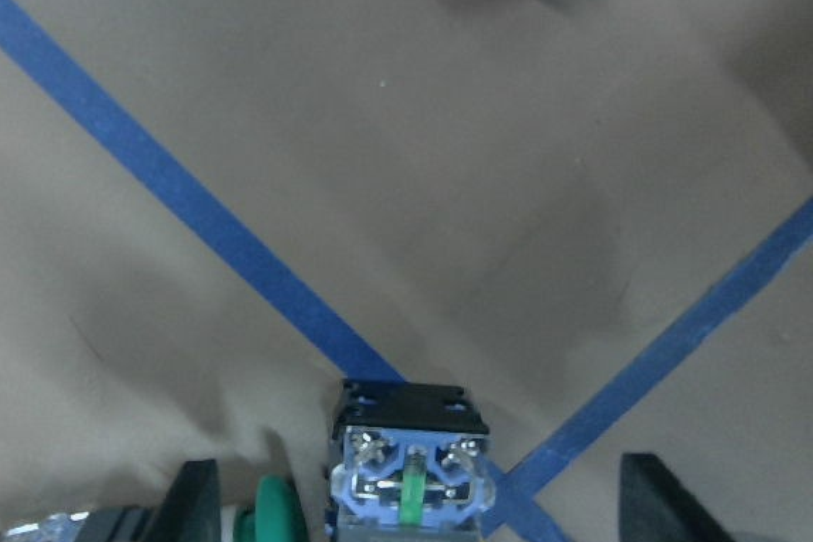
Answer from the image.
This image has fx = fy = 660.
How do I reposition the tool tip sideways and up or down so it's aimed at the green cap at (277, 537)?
Left 3.2 centimeters, then down 1.1 centimeters.

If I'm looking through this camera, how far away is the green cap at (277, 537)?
15.1 centimeters.

